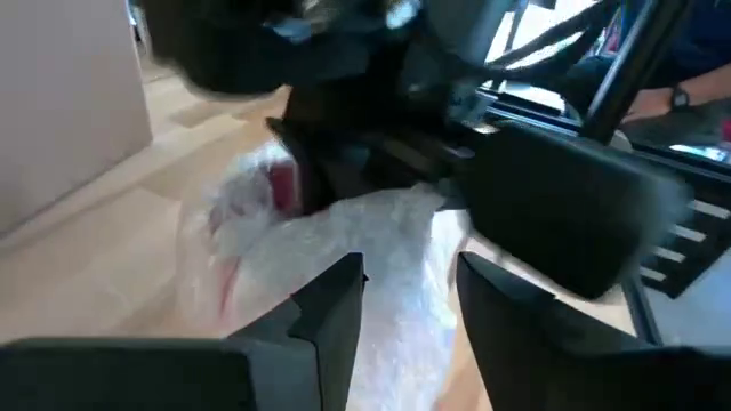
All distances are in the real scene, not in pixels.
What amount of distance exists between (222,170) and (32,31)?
164mm

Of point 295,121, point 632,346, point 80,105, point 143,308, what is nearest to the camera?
point 632,346

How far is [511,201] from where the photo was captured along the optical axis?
0.291 feet

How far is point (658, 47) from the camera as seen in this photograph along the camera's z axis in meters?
0.439

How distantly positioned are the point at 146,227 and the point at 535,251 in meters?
0.285

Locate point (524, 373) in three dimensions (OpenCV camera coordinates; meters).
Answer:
(0.029, 0.030, 0.067)

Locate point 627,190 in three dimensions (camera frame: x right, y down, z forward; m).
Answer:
(0.053, -0.004, 0.075)

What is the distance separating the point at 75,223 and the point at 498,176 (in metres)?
0.306

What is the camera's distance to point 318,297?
0.249ft

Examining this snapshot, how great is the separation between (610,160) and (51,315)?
276 mm

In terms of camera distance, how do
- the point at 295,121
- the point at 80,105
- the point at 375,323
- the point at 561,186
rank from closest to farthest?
the point at 561,186 → the point at 375,323 → the point at 295,121 → the point at 80,105

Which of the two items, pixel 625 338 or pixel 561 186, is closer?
pixel 625 338

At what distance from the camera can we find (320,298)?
2.96 inches

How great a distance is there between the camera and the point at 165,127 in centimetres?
41.3

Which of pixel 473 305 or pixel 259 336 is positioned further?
pixel 473 305

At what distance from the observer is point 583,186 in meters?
0.080

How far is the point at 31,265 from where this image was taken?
0.234 m

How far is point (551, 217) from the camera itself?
3.27 inches

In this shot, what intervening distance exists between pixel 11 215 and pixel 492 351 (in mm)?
317

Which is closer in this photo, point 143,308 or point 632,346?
point 632,346

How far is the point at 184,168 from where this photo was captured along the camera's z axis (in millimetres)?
354

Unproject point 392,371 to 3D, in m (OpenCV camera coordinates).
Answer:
(0.008, 0.052, 0.120)

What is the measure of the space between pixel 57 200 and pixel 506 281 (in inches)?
13.12
